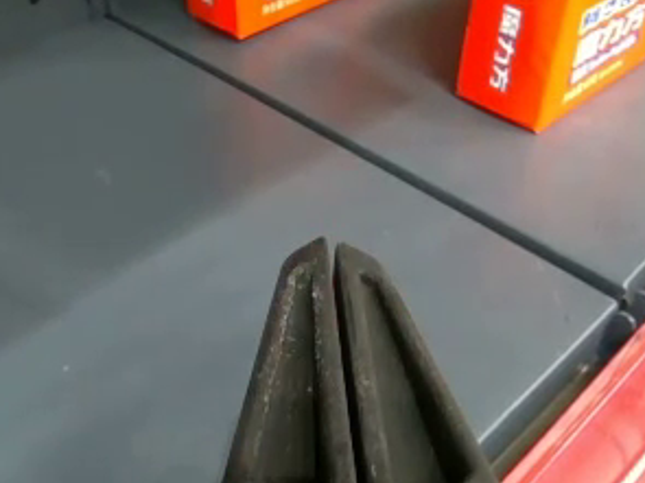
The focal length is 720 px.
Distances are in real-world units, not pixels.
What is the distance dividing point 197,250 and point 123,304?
1.28 inches

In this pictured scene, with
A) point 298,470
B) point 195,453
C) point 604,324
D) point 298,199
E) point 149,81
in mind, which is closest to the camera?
point 298,470

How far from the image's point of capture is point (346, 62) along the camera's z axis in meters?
0.334

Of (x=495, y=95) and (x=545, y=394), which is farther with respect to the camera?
(x=495, y=95)

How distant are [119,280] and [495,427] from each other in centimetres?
12.3

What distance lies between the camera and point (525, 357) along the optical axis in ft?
0.693

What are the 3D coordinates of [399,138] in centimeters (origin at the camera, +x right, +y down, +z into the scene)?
(2.9, -3.9, 28.9)

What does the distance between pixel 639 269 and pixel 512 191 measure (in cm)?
5.1

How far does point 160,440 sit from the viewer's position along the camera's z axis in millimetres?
188

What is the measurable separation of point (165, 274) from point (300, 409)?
0.508 ft

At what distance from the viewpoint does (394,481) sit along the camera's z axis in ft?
0.256

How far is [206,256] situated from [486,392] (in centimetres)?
9.9

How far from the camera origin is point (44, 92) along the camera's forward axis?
1.040 feet

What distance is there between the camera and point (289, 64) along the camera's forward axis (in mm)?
333

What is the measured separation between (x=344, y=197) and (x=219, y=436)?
106 mm

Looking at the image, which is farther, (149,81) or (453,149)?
(149,81)

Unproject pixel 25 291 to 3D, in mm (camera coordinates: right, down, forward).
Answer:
(-95, 16, 227)

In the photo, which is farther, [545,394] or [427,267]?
[427,267]

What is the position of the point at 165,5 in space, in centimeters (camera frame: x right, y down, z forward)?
(-8.0, -11.9, 37.8)

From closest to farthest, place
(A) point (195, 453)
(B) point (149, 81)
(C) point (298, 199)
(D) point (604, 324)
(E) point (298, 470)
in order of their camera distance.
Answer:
(E) point (298, 470) → (A) point (195, 453) → (D) point (604, 324) → (C) point (298, 199) → (B) point (149, 81)

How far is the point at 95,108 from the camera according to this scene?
308mm

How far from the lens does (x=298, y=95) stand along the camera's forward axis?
0.314 meters

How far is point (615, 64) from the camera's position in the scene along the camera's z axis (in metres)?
0.309
